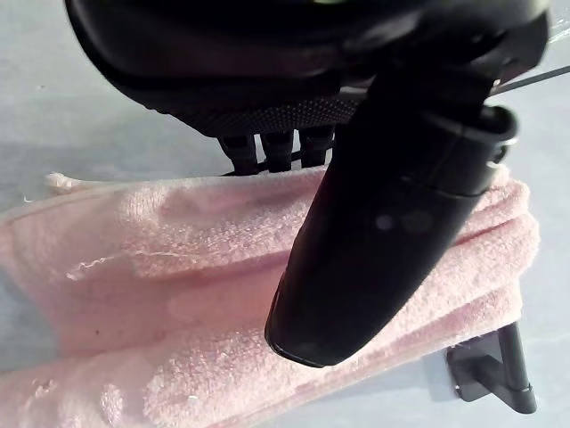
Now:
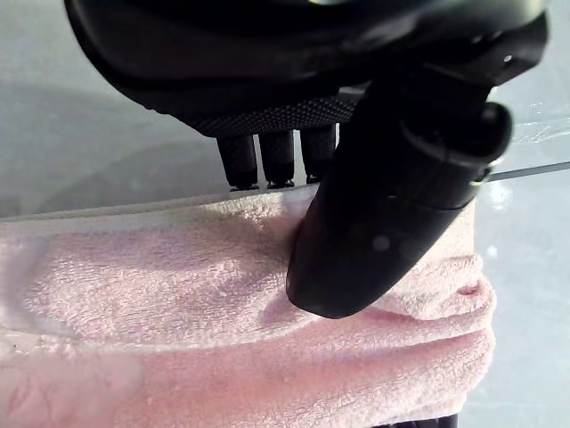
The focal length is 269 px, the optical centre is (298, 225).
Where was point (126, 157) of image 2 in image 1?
[143, 130]
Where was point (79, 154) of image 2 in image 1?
[100, 133]
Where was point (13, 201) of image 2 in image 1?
[40, 184]
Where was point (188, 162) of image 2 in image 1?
hidden
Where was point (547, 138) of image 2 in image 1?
hidden
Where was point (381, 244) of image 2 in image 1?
on the gripper
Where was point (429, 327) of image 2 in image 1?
hidden
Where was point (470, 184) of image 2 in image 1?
on the gripper
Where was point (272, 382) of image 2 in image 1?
hidden
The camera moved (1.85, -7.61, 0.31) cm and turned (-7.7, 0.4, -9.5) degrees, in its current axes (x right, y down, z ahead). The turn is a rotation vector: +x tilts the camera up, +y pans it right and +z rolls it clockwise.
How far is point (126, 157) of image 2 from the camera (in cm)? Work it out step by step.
In image 1: (143, 130)
Lens distortion: small
Corrected for the turn = (143, 130) rotated by (7.7, -0.4, 9.5) degrees = (152, 60)
Shift in y = 60 - 157 = -97 px
Pixels from centre = 60 - 225 = -165 px
Depth = (focal length · move down - pixels from centre · move ahead) / shift = (269 · (-7.61) - (-165) · 0.31) / (-97) = (-2047.09 - (-51.15)) / (-97) = -1995.94 / (-97) = 20.6 cm
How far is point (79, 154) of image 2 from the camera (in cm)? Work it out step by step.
In image 1: (100, 133)
Lens distortion: small
Corrected for the turn = (100, 133) rotated by (7.7, -0.4, 9.5) degrees = (106, 55)
Shift in y = 55 - 154 = -99 px
Pixels from centre = 55 - 225 = -170 px
Depth = (focal length · move down - pixels from centre · move ahead) / shift = (269 · (-7.61) - (-170) · 0.31) / (-99) = (-2047.09 - (-52.7)) / (-99) = -1994.39 / (-99) = 20.1 cm
